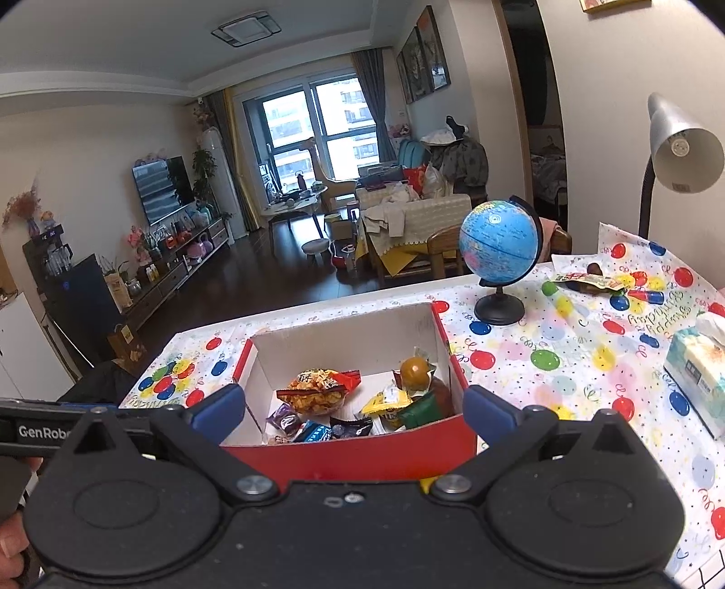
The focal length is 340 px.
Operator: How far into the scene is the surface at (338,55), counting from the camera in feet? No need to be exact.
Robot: 12 ft
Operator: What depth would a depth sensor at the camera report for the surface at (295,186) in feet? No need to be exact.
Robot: 15 ft
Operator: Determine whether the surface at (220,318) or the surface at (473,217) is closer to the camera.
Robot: The surface at (473,217)
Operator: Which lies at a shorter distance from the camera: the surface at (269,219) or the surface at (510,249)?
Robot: The surface at (510,249)
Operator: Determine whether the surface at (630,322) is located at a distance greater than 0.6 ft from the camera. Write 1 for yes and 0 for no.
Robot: 1
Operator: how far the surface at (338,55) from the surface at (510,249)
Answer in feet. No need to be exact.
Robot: 15 ft
